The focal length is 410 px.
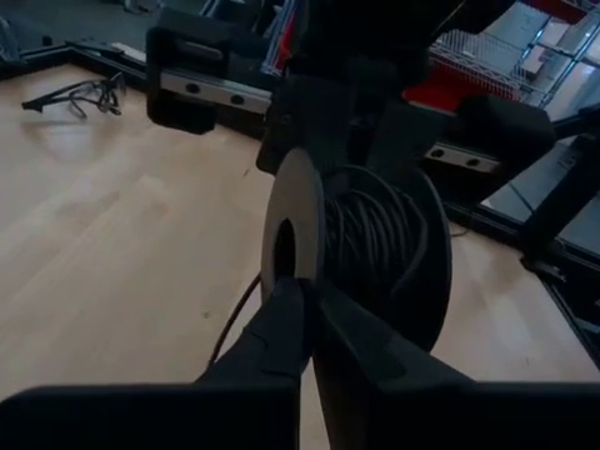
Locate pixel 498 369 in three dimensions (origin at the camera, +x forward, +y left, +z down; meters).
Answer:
(0.368, -0.175, 0.128)

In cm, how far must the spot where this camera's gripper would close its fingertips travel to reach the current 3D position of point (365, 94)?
10.1

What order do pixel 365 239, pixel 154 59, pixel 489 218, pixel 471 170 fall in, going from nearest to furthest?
pixel 365 239
pixel 154 59
pixel 471 170
pixel 489 218

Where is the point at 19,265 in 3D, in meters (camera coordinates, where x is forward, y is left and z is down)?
(0.250, 0.183, 0.027)

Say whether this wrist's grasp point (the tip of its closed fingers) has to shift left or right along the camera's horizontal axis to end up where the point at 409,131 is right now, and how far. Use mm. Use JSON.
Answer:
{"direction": "right", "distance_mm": 45}

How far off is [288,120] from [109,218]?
21.6 centimetres

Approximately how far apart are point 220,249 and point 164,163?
0.139 meters

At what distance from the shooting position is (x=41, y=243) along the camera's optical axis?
27.1 centimetres

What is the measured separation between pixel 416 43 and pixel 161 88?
0.116 metres

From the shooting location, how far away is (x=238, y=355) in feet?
0.212

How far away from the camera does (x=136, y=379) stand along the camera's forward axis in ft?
0.731

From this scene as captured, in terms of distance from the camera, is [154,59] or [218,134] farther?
[218,134]

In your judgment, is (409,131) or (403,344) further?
(409,131)

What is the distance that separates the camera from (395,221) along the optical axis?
12.1 centimetres

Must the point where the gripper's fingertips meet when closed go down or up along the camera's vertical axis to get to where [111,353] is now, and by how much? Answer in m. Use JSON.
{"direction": "down", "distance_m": 0.055}

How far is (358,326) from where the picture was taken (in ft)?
0.254

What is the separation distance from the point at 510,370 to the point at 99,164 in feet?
1.399

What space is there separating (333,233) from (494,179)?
0.134 metres

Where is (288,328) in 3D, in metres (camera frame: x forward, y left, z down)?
(0.076, 0.002, 0.019)

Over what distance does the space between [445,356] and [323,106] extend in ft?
0.891

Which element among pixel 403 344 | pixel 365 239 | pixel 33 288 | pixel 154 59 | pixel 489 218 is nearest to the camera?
pixel 403 344

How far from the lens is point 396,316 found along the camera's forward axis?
0.381 ft

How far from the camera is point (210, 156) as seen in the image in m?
0.479

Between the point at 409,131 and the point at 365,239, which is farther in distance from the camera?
the point at 409,131

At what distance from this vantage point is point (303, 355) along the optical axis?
6.8 cm

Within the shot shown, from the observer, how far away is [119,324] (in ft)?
0.808

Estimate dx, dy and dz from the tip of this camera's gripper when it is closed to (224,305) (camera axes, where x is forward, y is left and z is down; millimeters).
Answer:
(186, 58, 40)
